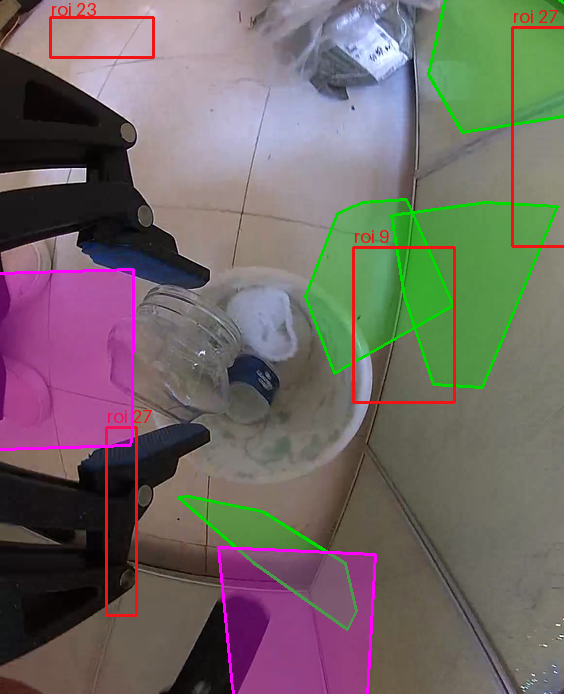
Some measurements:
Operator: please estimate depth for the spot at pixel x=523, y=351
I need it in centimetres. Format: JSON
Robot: {"answer_cm": 14.8}
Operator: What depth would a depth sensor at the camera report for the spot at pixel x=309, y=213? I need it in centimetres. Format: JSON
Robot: {"answer_cm": 34.8}
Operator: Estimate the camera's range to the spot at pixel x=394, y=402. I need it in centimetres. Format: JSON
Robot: {"answer_cm": 32.2}
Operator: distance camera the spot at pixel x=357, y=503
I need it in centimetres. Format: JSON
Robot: {"answer_cm": 35.6}
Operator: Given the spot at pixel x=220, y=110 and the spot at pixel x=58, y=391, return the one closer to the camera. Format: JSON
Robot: {"answer": "spot at pixel x=220, y=110"}
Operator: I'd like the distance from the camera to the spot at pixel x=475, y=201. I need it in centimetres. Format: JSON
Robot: {"answer_cm": 20.0}
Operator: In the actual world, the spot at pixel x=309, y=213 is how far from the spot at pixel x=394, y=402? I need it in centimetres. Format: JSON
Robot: {"answer_cm": 24.9}
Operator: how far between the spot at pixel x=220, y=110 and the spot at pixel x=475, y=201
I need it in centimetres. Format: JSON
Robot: {"answer_cm": 33.4}
